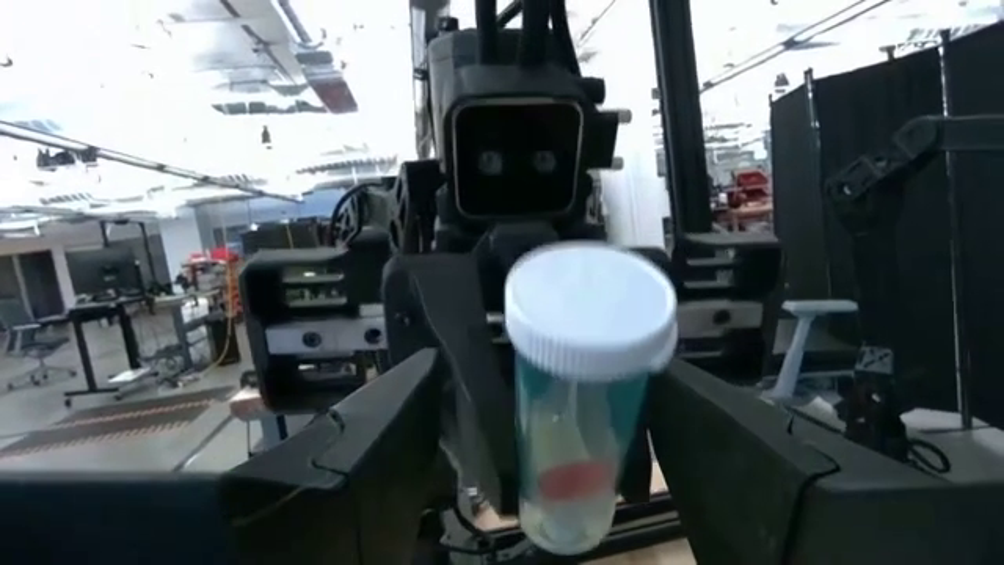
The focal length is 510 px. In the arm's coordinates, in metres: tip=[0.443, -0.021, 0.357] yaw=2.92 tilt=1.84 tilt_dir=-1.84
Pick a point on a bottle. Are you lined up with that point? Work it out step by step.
Bottle: at (590, 297)
Spot straight below the gripper: (571, 508)
Offset right in the image ≈ 0.008 m
Offset up in the image ≈ -0.021 m, after correcting for the viewing angle (in raw pixels, the point is above the landing spot)
Image right, in the arm's axes = (cos(yaw), sin(yaw)) = (cos(2.92), sin(2.92)) = (-0.976, 0.220)
Image up, in the arm's axes = (-sin(yaw), cos(yaw)) = (-0.220, -0.976)
Move = offset right · image right + offset up · image up = 0.008 · (-0.976, 0.220) + (-0.021) · (-0.220, -0.976) = (-0.003, 0.022) m
Goal = tip + move = (0.443, -0.021) + (-0.003, 0.022) = (0.440, 0.001) m
Distance to move = √((-0.003)² + 0.022²) = 0.022 m
Lined up (within 0.02 m)? 0.022 ≥ 0.02, so no
